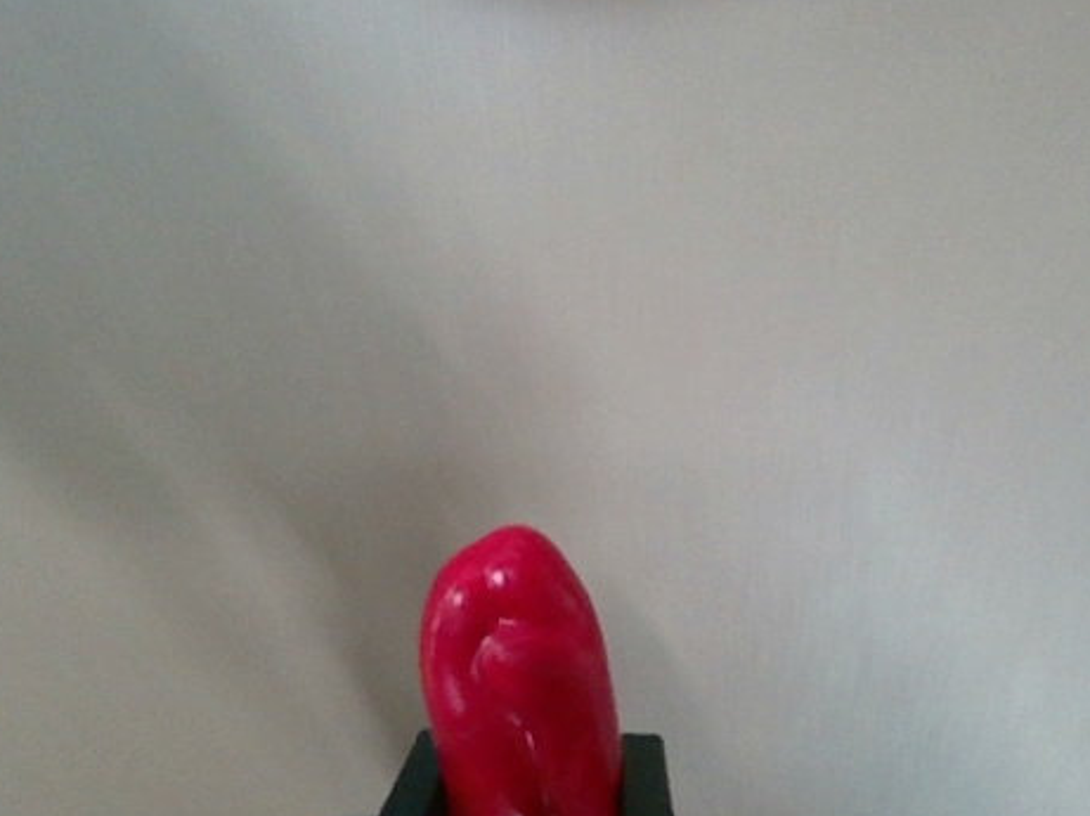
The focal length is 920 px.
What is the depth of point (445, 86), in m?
0.195
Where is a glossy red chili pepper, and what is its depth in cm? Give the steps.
Location: (518, 776)
Endpoints: (446, 783), (620, 776)
Span in the image = √((620 − 446)² + (783 − 776)²) = 174 px
Actual span ≈ 2.6 cm
Depth = focal length × actual span ÷ span in the image = 920 × 2.6 ÷ 174 = 13.7 cm
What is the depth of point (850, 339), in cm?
20.9
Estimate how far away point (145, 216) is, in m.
0.199
